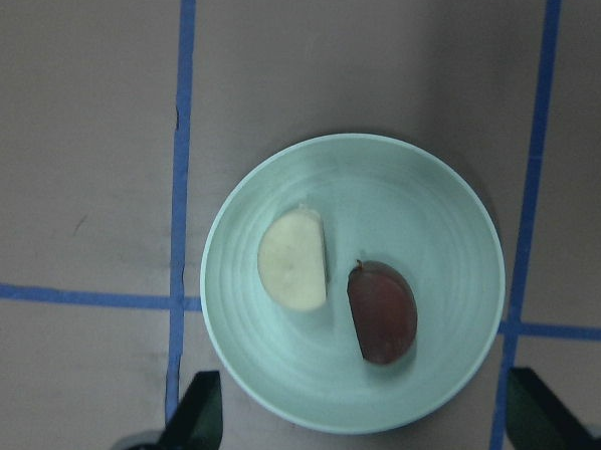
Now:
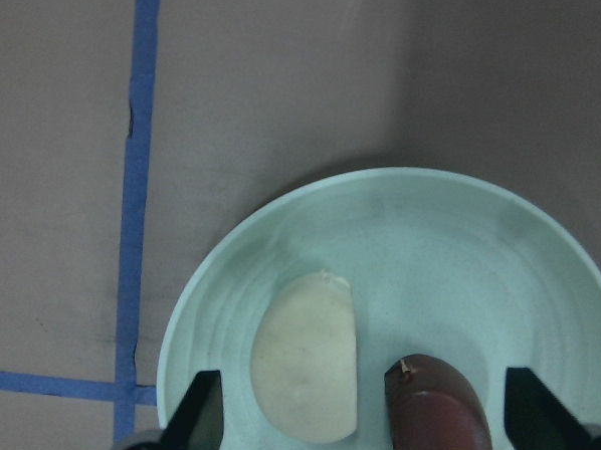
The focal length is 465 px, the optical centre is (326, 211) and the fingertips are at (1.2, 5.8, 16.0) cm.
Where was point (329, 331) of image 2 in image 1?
[304, 234]
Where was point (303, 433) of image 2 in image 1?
[291, 303]
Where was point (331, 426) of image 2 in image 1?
[309, 298]
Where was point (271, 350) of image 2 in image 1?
[269, 248]
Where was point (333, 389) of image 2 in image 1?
[308, 272]
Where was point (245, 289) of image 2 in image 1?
[254, 224]
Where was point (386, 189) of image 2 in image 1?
[337, 150]
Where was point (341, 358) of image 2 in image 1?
[312, 251]
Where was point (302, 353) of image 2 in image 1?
[287, 249]
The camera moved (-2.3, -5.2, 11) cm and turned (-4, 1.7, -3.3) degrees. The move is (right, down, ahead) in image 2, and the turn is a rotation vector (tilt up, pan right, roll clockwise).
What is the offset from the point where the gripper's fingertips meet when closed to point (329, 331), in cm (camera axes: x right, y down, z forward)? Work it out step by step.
In image 1: (304, 234)
Lens distortion: small
Corrected for the turn = (304, 234) rotated by (4, -1.7, 3.3) degrees = (290, 200)
Parallax in y = 200 − 331 = -131 px
Pixels from centre = 200 − 211 = -11 px
Depth = (focal length × move down − pixels from centre × move ahead) ÷ parallax = (465 × (-5.2) − (-11) × 11) ÷ (-131) = (-2418 − (-121)) ÷ (-131) = -2297 ÷ (-131) = 17.5 cm
Right of the camera = (x − centre x) × depth ÷ focal length = (329 − 326) × 17.5 ÷ 465 = 0.1 cm
Down from the camera = (y − centre y) × depth ÷ focal length = (331 − 211) × 17.5 ÷ 465 = 4.5 cm
Offset = (right, down, depth) − fingertips = (0.1, 4.5, 17.5) − (1.2, 5.8, 16.0) = (-1.1, -1.3, 1.5) cm
Would the fingertips close on that exact spot? no
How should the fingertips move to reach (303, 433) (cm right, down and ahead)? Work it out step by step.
In image 1: (291, 303)
Lens distortion: small
Corrected for the turn = (291, 303) rotated by (4, -1.7, 3.3) degrees = (273, 267)
Parallax in y = 267 − 433 = -166 px
Pixels from centre = 267 − 211 = 56 px
Depth = (focal length × move down − pixels from centre × move ahead) ÷ parallax = (465 × (-5.2) − 56 × 11) ÷ (-166) = (-2418 − 616) ÷ (-166) = -3034 ÷ (-166) = 18.3 cm
Right of the camera = (x − centre x) × depth ÷ focal length = (303 − 326) × 18.3 ÷ 465 = -0.9 cm
Down from the camera = (y − centre y) × depth ÷ focal length = (433 − 211) × 18.3 ÷ 465 = 8.7 cm
Offset = (right, down, depth) − fingertips = (-0.9, 8.7, 18.3) − (1.2, 5.8, 16.0) = (-2.1, 2.9, 2.3) cm
Would the fingertips close on that exact spot? no
